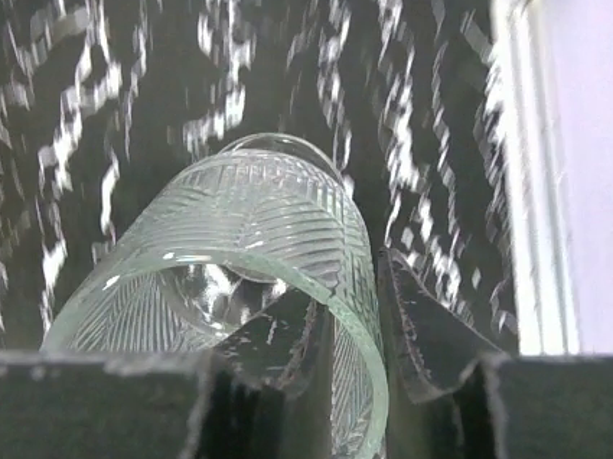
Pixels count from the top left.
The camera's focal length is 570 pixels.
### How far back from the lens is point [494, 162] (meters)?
0.508

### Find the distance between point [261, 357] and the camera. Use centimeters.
8.1

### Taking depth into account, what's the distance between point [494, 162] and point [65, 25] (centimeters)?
40.3

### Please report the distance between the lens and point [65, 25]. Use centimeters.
50.7

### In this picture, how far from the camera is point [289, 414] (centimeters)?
5.6

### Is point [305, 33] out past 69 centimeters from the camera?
no

